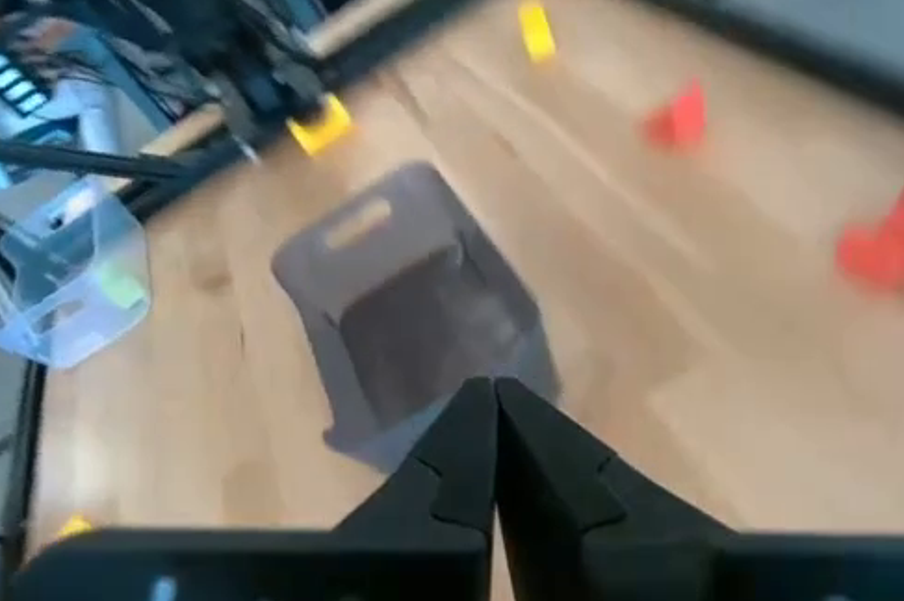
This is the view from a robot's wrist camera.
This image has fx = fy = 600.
<question>Any idea how wide the red block at (674,127) is?</question>
<answer>4.5 cm</answer>
<question>Please tell me the depth of the grey bin as seen from the camera.</question>
<answer>46.1 cm</answer>
<question>How far into the scene is the red block at (674,127), counting from the camera?</question>
<answer>44.5 cm</answer>
